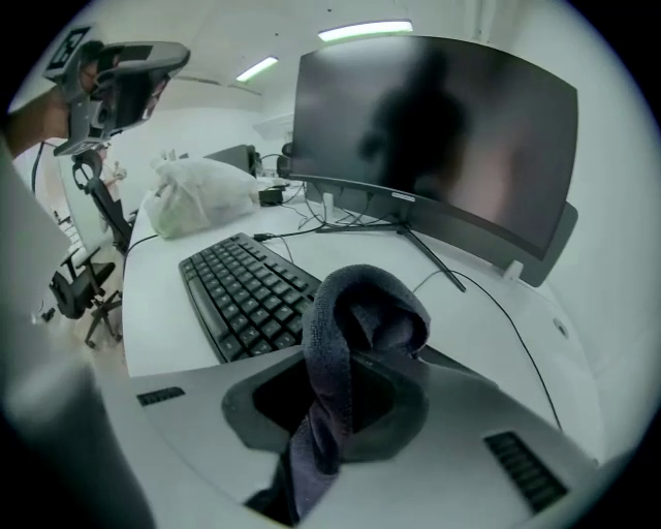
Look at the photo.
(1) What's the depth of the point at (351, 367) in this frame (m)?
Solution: 0.081 metres
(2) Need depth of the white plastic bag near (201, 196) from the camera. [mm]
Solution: 295 millimetres
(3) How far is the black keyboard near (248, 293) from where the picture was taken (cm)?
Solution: 16.2 centimetres
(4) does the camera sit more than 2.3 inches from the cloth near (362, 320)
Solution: yes
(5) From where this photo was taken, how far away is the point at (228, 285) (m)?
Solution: 0.171 metres
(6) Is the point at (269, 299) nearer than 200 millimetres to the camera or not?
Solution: yes
